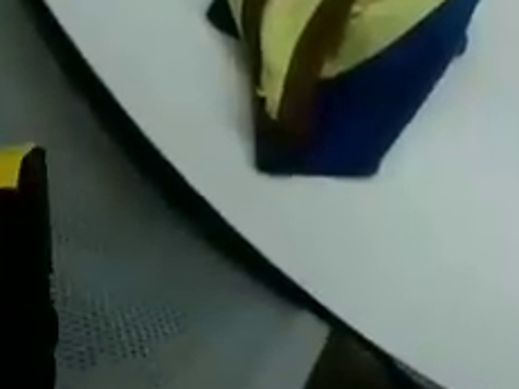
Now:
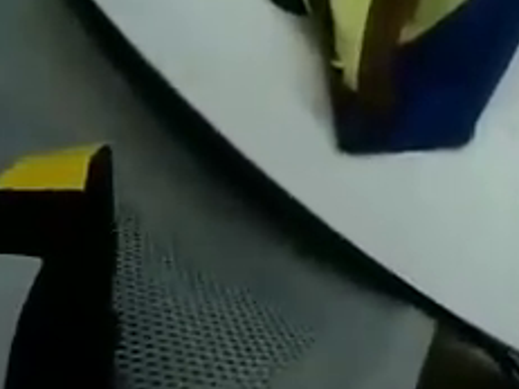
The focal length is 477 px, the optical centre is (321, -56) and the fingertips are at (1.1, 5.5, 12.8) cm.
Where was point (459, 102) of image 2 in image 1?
[370, 136]
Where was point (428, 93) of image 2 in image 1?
[342, 125]
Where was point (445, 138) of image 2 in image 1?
[354, 167]
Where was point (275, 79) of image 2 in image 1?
[203, 95]
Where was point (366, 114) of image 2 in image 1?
[283, 140]
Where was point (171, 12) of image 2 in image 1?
[113, 20]
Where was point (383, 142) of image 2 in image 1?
[297, 166]
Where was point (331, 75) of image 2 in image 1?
[255, 100]
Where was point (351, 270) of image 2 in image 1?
[258, 276]
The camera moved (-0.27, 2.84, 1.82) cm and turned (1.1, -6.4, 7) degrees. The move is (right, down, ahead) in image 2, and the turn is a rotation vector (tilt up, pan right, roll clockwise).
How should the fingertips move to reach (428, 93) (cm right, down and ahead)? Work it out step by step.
In image 1: (342, 125)
Lens distortion: too large to triangulate
Depth ≈ 23.3 cm
Right of the camera ≈ 5.5 cm
Down from the camera ≈ 7.7 cm
Offset = (right, down, depth) - fingertips = (5.5, 7.7, 23.3) - (1.1, 5.5, 12.8) = (4.4, 2.2, 10.5) cm
Between the fingers? no
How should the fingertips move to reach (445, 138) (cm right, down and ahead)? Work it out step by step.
In image 1: (354, 167)
Lens distortion: too large to triangulate
Depth ≈ 22.7 cm
Right of the camera ≈ 6.4 cm
Down from the camera ≈ 10.1 cm
Offset = (right, down, depth) - fingertips = (6.4, 10.1, 22.7) - (1.1, 5.5, 12.8) = (5.3, 4.6, 9.9) cm
Between the fingers? no
